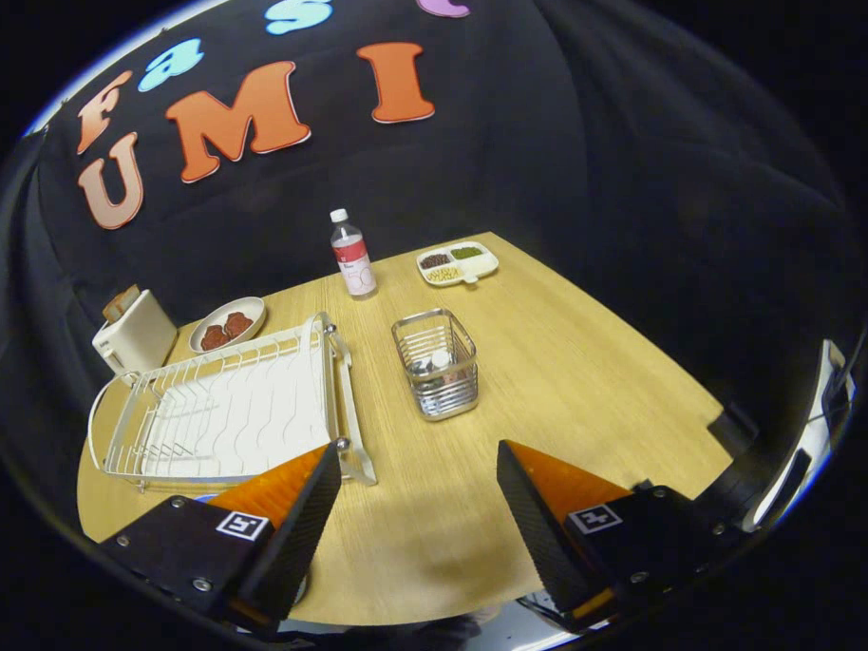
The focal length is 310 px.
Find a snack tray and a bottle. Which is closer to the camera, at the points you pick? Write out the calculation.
Snack tray: at (458, 262), depth: about 60.8 cm
Bottle: at (351, 255), depth: about 53.2 cm
Compare the depths: 53.2 < 60.8
Closer: bottle
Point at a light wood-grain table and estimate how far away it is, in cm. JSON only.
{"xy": [586, 387], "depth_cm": 31.2}
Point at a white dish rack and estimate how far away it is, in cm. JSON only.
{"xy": [223, 411], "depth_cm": 38.4}
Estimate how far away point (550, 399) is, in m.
0.31
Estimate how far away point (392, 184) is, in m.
0.68
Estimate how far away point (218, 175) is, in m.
0.55
